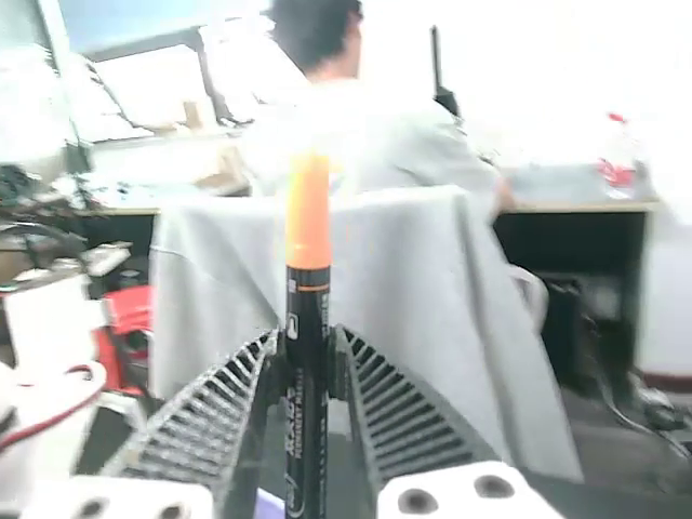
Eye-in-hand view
The point at 172,79 has a depth from the camera of 2.2 m.
The point at 112,163 is at a depth of 2.5 m.
Of the point at 68,124 and the marker located at 308,216, the more distant from the viewpoint is the point at 68,124.
